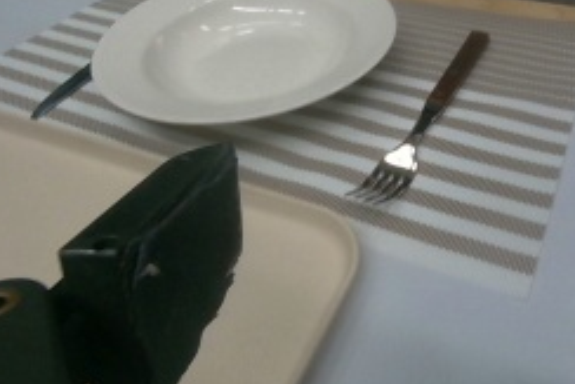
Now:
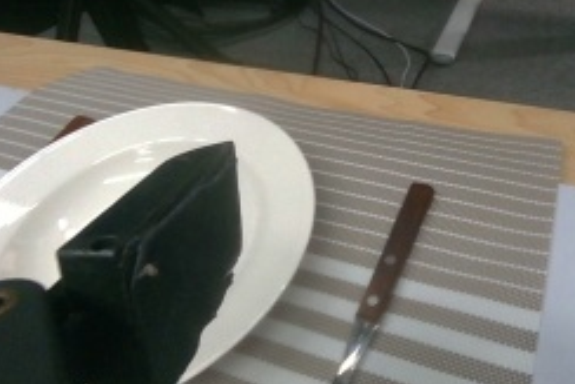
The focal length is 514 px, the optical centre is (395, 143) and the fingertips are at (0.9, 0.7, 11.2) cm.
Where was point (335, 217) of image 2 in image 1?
[406, 52]
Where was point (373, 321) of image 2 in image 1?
[439, 108]
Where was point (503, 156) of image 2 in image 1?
[546, 29]
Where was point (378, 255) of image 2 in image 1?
[443, 70]
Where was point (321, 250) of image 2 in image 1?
[394, 70]
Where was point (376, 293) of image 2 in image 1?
[441, 90]
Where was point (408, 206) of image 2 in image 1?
[469, 43]
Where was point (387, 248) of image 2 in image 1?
[452, 65]
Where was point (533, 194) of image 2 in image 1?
[571, 48]
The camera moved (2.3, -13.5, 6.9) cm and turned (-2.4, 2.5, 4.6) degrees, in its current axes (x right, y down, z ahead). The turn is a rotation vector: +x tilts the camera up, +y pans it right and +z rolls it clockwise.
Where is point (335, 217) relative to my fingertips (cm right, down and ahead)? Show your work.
Same point in image 1: (406, 52)
Lens distortion: small
Corrected for the turn = (406, 52) rotated by (2.4, -2.5, -4.6) degrees = (375, 30)
Disparity in y = 30 − 217 = -187 px
Pixels from centre = 30 − 143 = -113 px
Depth = (focal length × move down − pixels from centre × move ahead) ÷ disparity = (514 × (-13.5) − (-113) × 6.9) ÷ (-187) = (-6939 − (-779.7)) ÷ (-187) = -6159.3 ÷ (-187) = 32.9 cm
Right of the camera = (x − centre x) × depth ÷ focal length = (335 − 395) × 32.9 ÷ 514 = -3.8 cm
Down from the camera = (y − centre y) × depth ÷ focal length = (217 − 143) × 32.9 ÷ 514 = 4.7 cm
From the fingertips = (right, down, depth) − fingertips = (-3.8, 4.7, 32.9) − (0.9, 0.7, 11.2) = (-4.7, 4.0, 21.7) cm
If I closed now, would that point be between the fingertips? no
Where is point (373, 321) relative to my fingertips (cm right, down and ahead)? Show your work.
Same point in image 1: (439, 108)
Lens distortion: small
Corrected for the turn = (439, 108) rotated by (2.4, -2.5, -4.6) degrees = (413, 84)
Disparity in y = 84 − 321 = -237 px
Pixels from centre = 84 − 143 = -59 px
Depth = (focal length × move down − pixels from centre × move ahead) ÷ disparity = (514 × (-13.5) − (-59) × 6.9) ÷ (-237) = (-6939 − (-407.1)) ÷ (-237) = -6531.9 ÷ (-237) = 27.6 cm
Right of the camera = (x − centre x) × depth ÷ focal length = (373 − 395) × 27.6 ÷ 514 = -1.2 cm
Down from the camera = (y − centre y) × depth ÷ focal length = (321 − 143) × 27.6 ÷ 514 = 9.6 cm
From the fingertips = (right, down, depth) − fingertips = (-1.2, 9.6, 27.6) − (0.9, 0.7, 11.2) = (-2.1, 8.9, 16.4) cm
If I closed now, would that point be between the fingertips? no
